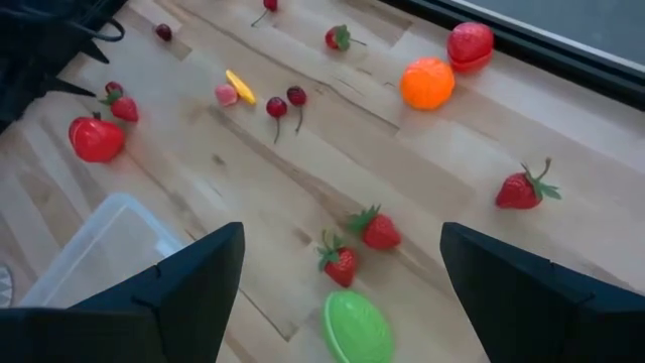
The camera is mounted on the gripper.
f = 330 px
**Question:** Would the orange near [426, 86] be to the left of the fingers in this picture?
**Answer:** no

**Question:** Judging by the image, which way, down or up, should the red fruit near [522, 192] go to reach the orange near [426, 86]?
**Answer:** up

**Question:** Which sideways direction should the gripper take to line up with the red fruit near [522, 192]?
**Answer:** right

